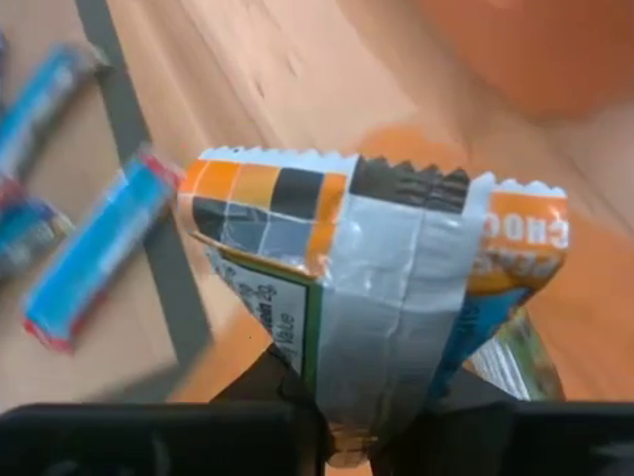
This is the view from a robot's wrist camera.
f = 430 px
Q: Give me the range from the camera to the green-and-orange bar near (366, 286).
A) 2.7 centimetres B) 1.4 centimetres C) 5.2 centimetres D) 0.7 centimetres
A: C
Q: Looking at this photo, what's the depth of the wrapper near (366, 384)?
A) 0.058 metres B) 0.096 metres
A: A
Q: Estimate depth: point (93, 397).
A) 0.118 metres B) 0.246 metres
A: B
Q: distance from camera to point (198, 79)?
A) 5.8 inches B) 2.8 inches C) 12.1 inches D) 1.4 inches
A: C
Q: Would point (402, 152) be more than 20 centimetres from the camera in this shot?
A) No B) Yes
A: B
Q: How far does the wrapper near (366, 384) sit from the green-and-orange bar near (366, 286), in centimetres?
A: 1.5 centimetres.
